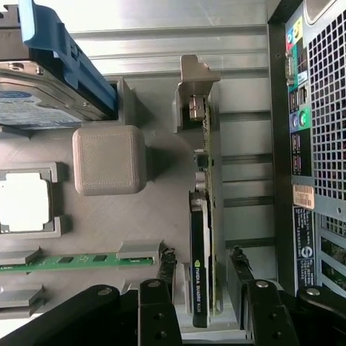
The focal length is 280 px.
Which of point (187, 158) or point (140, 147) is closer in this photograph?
point (140, 147)

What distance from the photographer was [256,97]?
260 mm

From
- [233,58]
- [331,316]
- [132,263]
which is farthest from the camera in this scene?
[233,58]

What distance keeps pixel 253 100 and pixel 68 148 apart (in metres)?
0.175

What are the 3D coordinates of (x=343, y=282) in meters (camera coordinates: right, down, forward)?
(0.124, 0.080, 0.197)

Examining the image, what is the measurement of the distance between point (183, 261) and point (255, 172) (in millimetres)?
105

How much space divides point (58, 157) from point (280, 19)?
0.227m

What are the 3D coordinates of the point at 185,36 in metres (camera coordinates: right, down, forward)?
(0.012, -0.126, 0.261)

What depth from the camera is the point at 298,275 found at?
24.8cm

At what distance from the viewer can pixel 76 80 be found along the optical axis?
0.466 ft

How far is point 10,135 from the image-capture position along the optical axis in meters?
0.244

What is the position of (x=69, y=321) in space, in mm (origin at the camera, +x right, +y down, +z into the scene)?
(-30, 42, 82)

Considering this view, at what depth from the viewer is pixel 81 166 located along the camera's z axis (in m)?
0.120

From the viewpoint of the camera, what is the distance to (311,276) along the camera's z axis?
24.6 cm

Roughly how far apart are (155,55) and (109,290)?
22.1 cm

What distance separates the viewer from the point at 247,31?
25.9cm

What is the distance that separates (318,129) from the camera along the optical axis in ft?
0.645

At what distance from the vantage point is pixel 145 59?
263 millimetres

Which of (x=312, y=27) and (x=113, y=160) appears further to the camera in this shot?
(x=312, y=27)

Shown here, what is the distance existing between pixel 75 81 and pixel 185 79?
0.054 m

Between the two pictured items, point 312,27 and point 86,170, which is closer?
point 86,170

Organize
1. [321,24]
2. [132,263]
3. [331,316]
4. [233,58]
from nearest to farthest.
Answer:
[331,316] → [321,24] → [132,263] → [233,58]

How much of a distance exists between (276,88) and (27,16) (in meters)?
0.201
